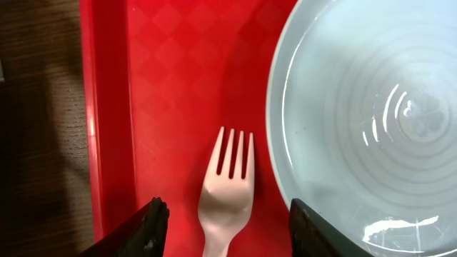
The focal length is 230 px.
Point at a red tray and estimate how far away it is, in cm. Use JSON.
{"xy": [171, 85], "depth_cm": 12.0}
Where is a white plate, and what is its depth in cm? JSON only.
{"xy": [364, 107], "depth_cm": 12.5}
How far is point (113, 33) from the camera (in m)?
0.112
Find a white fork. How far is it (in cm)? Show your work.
Pixel: (230, 192)
Opposite edges: (202, 189), (253, 199)
Apparent span = sqrt((253 - 202)^2 + (199 - 189)^2) = 52 px
True span ≈ 2.6 cm
Depth = focal length * true span / apparent span = 230 * 2.6 / 52 = 11.5 cm
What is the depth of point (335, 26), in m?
0.119
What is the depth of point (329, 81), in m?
0.122
